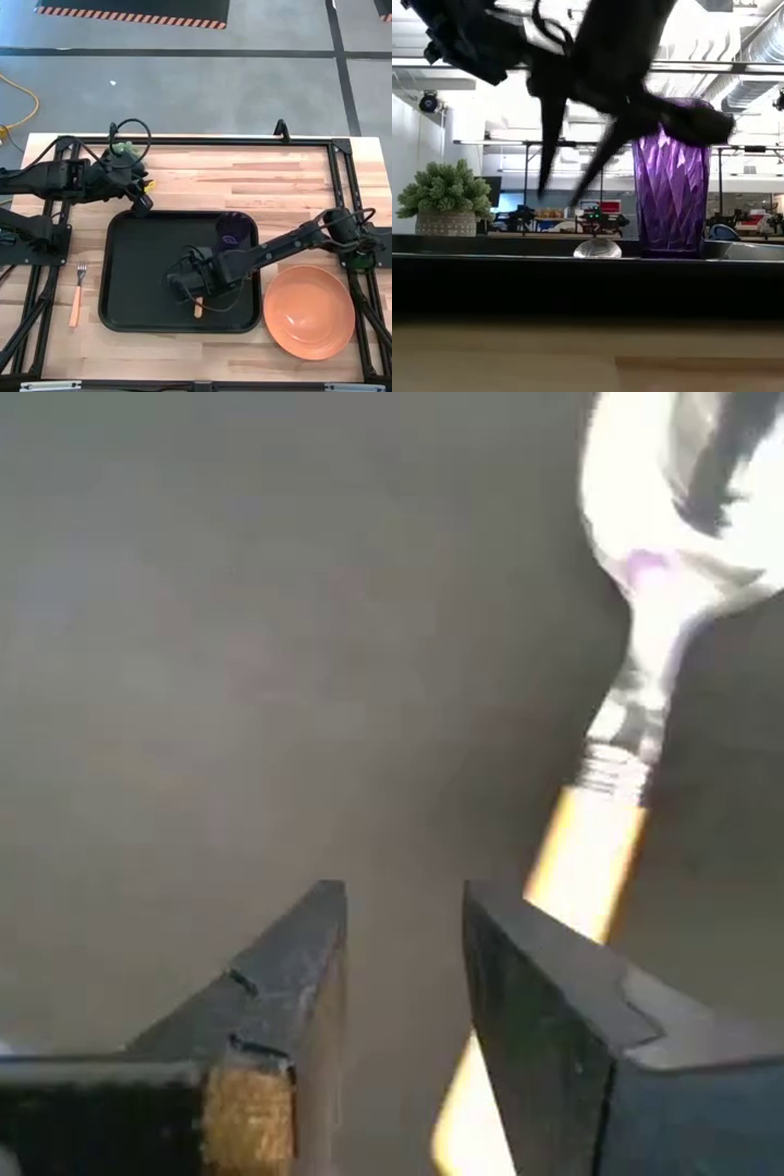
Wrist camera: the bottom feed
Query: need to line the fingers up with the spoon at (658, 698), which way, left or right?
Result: right
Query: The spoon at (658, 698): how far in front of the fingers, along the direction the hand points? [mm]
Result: 43
